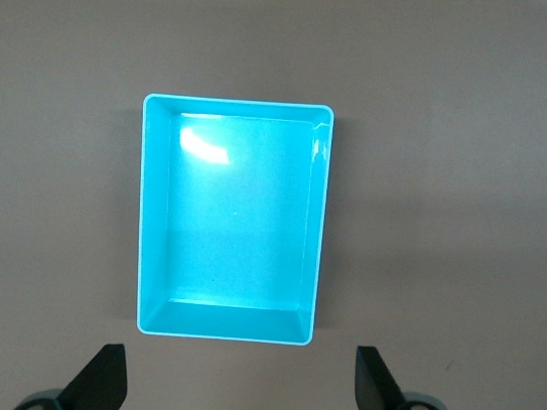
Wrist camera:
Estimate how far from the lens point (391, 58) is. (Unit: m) 0.590 metres.
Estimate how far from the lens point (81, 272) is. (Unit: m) 0.617 metres.
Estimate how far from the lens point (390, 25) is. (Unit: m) 0.585 metres.
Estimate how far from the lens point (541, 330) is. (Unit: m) 0.640 metres.
